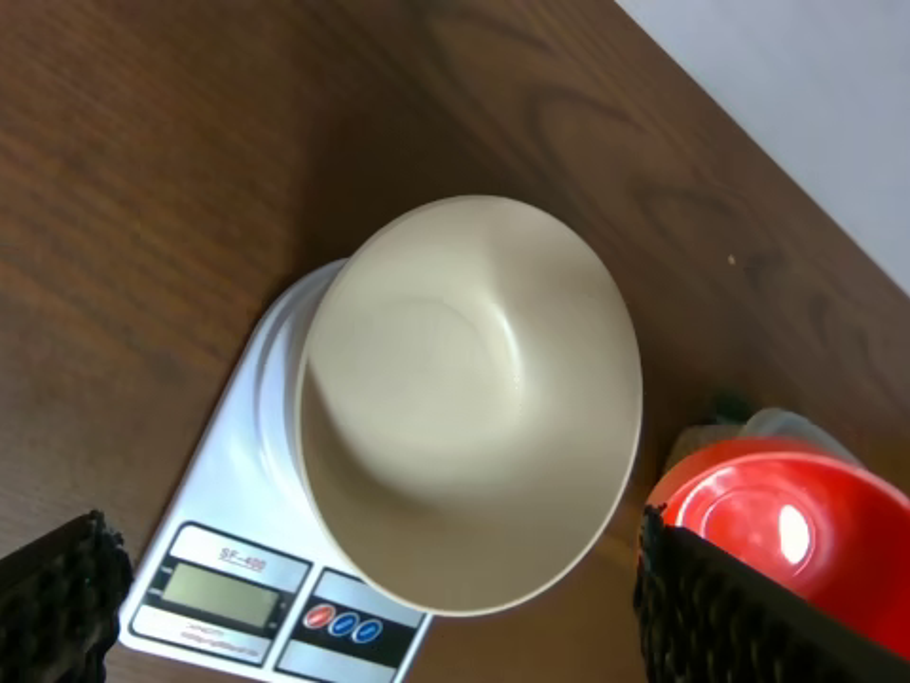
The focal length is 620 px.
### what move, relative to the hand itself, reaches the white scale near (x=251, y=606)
Looks like 6.4 cm to the left, 16.7 cm down and 13.4 cm forward.

